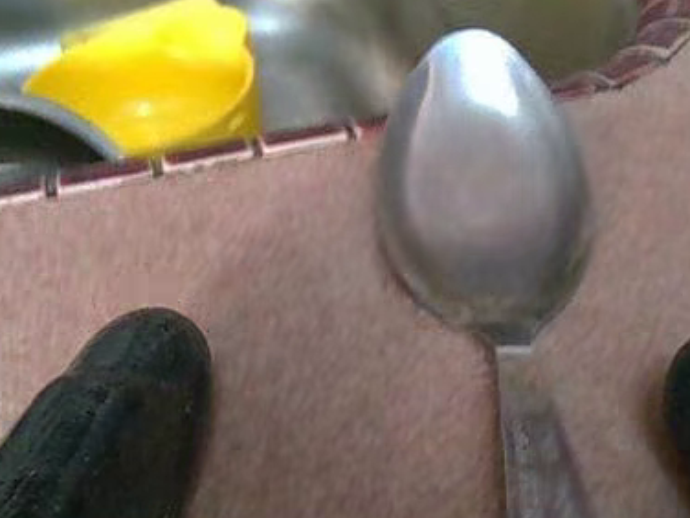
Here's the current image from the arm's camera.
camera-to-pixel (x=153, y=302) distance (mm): 120
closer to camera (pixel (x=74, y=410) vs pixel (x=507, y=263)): pixel (x=74, y=410)
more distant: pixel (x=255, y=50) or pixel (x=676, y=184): pixel (x=255, y=50)
